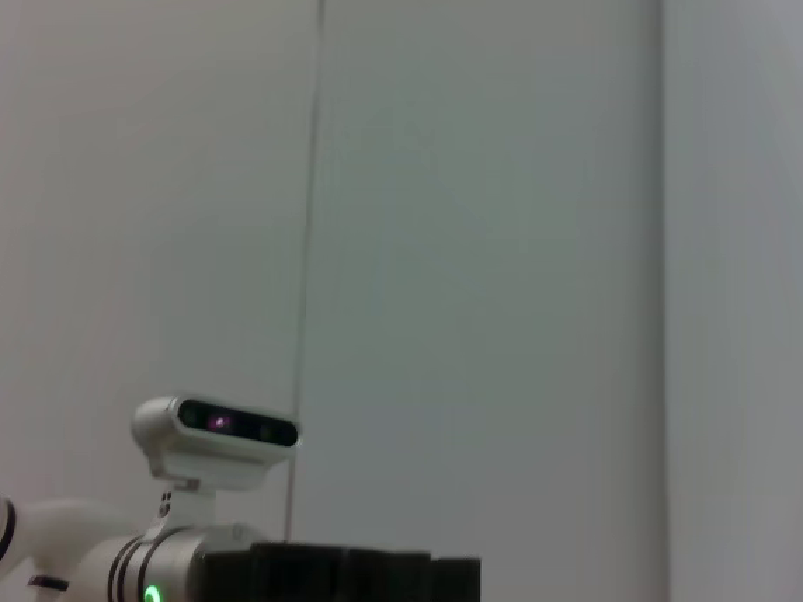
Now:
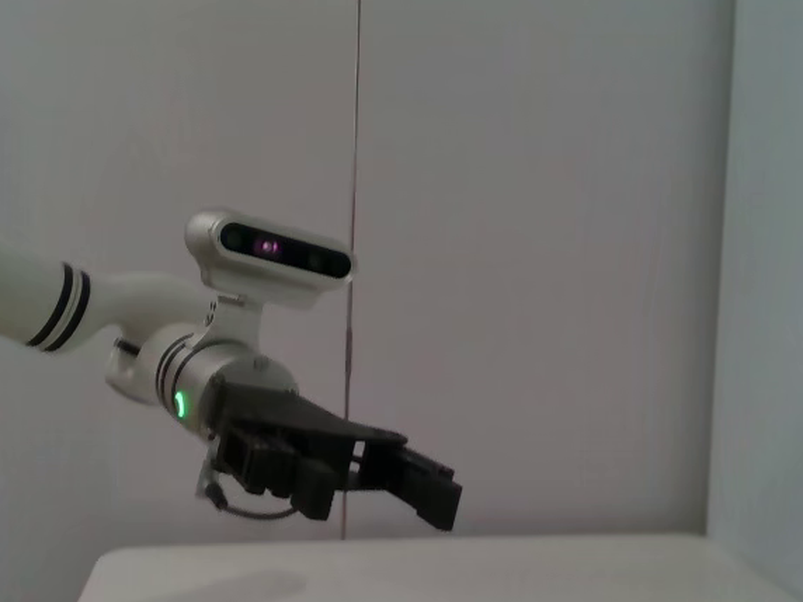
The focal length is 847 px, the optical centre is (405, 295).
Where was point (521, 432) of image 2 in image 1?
out of view
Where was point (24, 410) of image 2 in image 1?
out of view
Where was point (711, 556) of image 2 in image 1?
out of view
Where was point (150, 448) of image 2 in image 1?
out of view
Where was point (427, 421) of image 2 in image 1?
out of view
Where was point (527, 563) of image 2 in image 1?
out of view
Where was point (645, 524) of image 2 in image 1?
out of view
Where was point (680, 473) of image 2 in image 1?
out of view
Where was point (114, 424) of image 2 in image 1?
out of view
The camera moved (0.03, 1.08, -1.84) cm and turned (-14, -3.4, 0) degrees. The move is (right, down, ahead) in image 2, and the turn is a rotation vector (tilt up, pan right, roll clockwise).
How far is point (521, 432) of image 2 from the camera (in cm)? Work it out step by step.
Match in image 1: out of view, so can't triangulate
Estimated depth ≈ 96.1 cm
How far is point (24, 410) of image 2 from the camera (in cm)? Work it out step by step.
Match in image 1: out of view, so can't triangulate
Estimated depth ≈ 83.8 cm
